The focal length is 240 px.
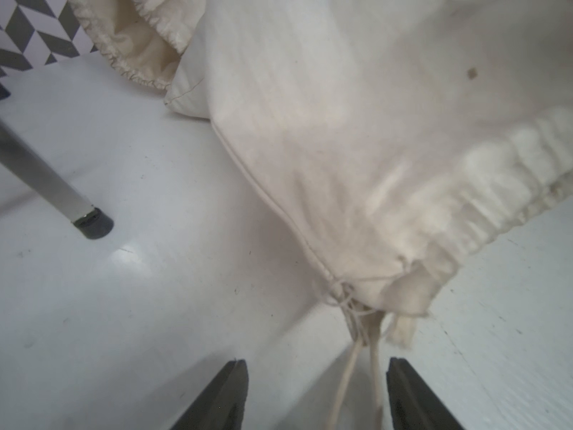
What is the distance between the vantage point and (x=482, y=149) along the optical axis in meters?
0.076

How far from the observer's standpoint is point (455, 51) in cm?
10.6

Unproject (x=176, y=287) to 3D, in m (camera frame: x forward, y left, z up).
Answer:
(0.128, 0.058, -0.036)

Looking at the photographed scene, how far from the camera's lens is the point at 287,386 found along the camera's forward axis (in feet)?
0.333

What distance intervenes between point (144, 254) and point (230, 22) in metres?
0.125

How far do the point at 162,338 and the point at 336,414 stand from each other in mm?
83

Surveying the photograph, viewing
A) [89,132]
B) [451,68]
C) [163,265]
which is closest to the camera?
[451,68]

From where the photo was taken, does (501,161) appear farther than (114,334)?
No

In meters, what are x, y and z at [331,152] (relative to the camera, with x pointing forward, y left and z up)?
(0.097, -0.018, 0.023)

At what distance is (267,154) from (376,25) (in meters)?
0.081

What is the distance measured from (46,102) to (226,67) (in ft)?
0.752

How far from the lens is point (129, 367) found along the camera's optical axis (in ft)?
0.349

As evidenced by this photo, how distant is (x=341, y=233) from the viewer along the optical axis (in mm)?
76

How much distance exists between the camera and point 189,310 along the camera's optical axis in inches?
4.74

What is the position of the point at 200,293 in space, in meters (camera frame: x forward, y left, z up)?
(0.125, 0.044, -0.039)

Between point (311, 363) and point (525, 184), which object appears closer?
point (525, 184)

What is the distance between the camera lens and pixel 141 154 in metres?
0.189

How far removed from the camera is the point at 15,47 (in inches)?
11.63

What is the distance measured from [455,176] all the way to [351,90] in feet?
0.216

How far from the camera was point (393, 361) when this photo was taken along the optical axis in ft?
0.265

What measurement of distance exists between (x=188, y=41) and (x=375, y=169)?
0.674ft

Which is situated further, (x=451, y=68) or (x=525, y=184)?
(x=451, y=68)

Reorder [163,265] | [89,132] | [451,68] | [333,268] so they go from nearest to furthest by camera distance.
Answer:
[333,268]
[451,68]
[163,265]
[89,132]
